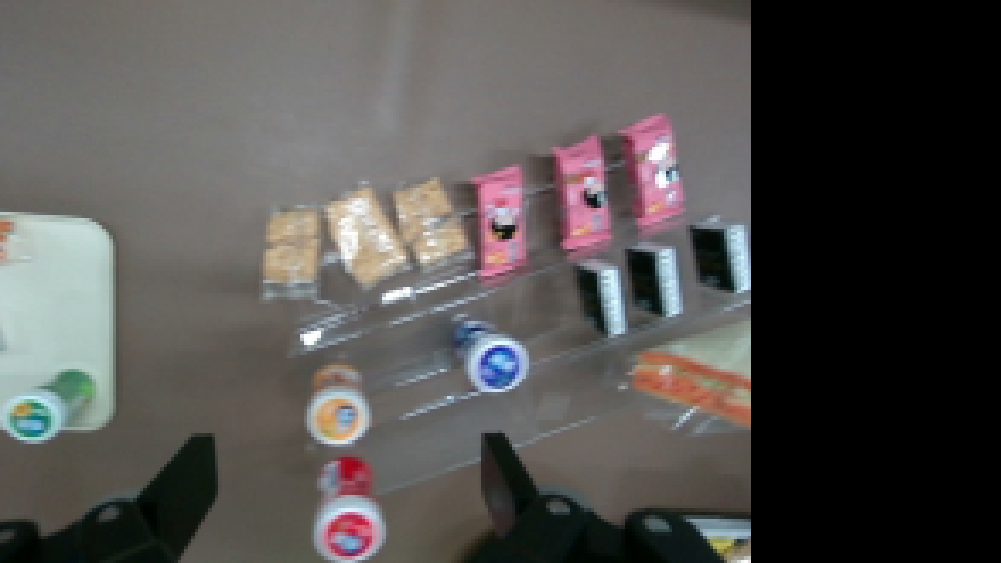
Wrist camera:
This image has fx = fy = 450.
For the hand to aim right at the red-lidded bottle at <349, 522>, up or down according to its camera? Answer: down
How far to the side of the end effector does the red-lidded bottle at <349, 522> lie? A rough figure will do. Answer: 0.02 m to the left
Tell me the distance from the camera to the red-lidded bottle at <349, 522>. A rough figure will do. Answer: 0.38 m
